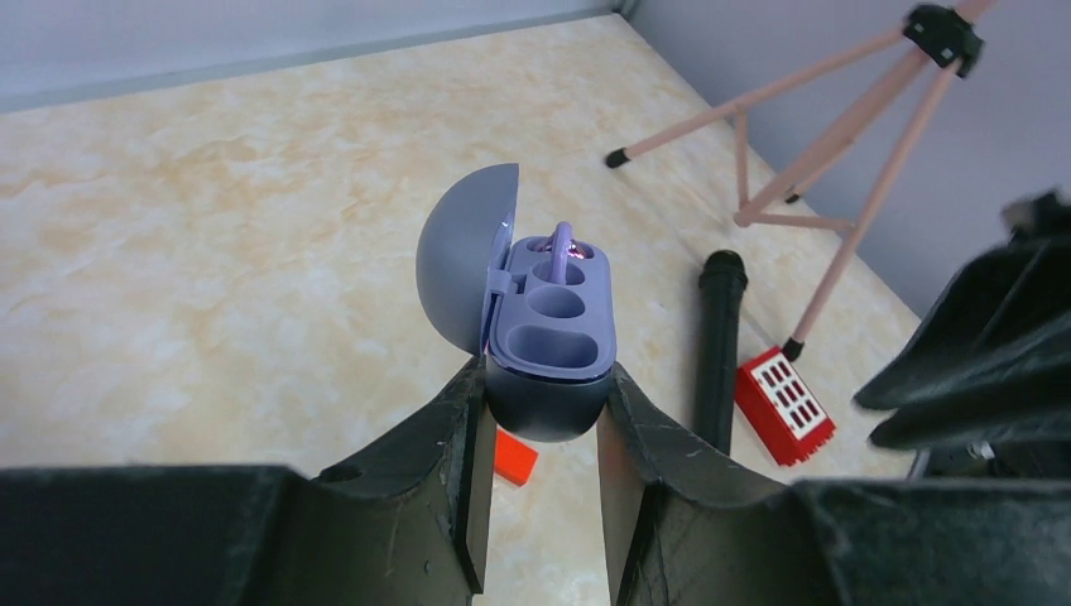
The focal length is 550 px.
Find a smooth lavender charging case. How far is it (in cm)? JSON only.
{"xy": [500, 309], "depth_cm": 12.0}
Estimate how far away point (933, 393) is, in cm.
17.1
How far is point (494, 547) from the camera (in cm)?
37.4
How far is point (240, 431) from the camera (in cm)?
34.8
